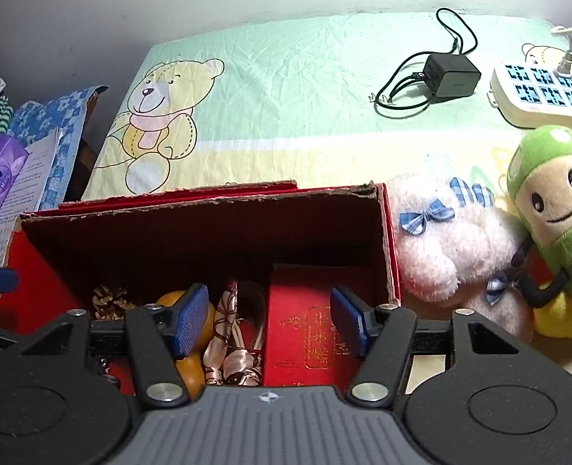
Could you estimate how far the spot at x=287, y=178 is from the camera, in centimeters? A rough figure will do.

about 37 cm

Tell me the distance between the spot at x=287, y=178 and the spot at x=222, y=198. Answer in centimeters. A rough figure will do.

about 17 cm

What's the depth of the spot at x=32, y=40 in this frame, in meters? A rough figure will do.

about 0.50 m

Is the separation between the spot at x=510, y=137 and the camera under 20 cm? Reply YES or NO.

NO

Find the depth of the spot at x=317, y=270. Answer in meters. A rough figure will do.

about 0.27 m

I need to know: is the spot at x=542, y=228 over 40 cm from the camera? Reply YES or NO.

NO

